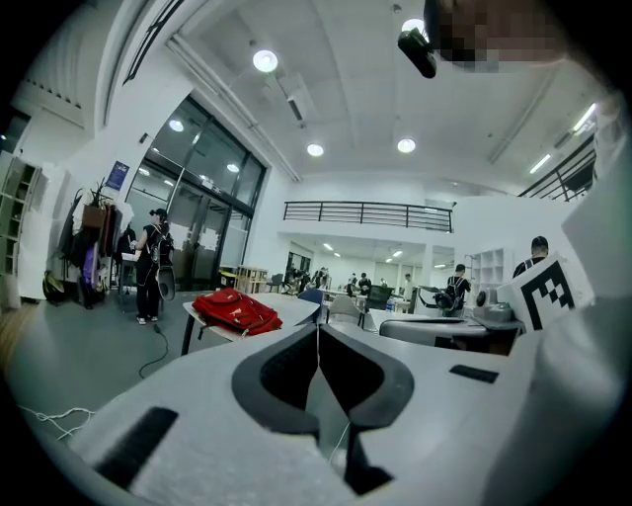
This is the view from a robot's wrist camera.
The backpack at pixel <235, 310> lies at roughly 775 millimeters from the camera.
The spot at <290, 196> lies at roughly 5560 millimeters from the camera.
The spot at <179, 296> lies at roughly 2360 millimeters from the camera.
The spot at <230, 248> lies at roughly 3891 millimeters from the camera.
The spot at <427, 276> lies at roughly 3655 millimeters from the camera.
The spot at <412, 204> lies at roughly 4122 millimeters from the camera.
